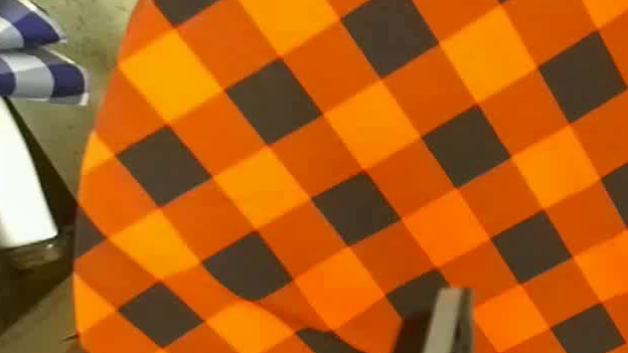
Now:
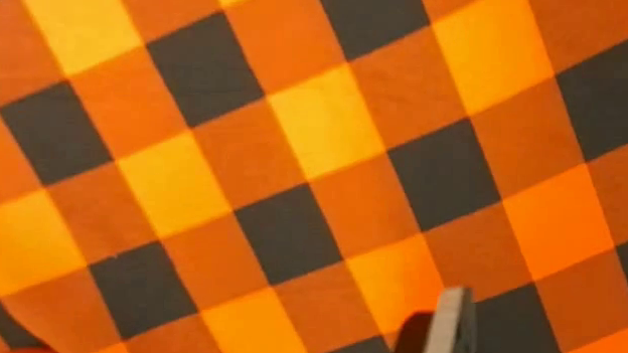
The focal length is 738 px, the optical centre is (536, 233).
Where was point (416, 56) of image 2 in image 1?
[618, 112]
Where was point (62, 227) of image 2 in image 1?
[363, 269]
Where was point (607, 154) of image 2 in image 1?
out of view
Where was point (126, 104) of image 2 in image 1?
[407, 177]
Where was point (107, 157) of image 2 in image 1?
[394, 216]
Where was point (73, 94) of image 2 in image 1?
[368, 177]
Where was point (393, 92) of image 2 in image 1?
[602, 138]
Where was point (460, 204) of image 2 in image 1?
out of view
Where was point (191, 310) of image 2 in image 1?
hidden
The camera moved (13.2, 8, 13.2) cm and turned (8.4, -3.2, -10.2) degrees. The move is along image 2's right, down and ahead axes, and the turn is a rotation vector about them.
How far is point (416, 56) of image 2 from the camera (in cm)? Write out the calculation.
Match in image 1: (618, 112)
Lens distortion: small
With the camera's turn undone = (618, 112) rotated by (-8.4, 3.2, 10.2) degrees = (669, 240)
Shift in x = 669 - 416 = 253 px
Pixels from centre = 669 - 536 = 133 px
Depth = (focal length × move right - pixels from centre × move ahead) / shift = (738 × 13.2 - 133 × 13.2) / 253 = (9741.6 - 1755.6) / 253 = 7986 / 253 = 31.6 cm
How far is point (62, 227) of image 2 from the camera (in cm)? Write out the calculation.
Match in image 1: (363, 269)
Lens distortion: small
With the camera's turn undone = (363, 269) rotated by (-8.4, 3.2, 10.2) degrees = (390, 349)
Shift in x = 390 - 62 = 328 px
Pixels from centre = 390 - 536 = -146 px
Depth = (focal length × move right - pixels from centre × move ahead) / shift = (738 × 13.2 - (-146) × 13.2) / 328 = (9741.6 - (-1927.2)) / 328 = 11668.8 / 328 = 35.6 cm
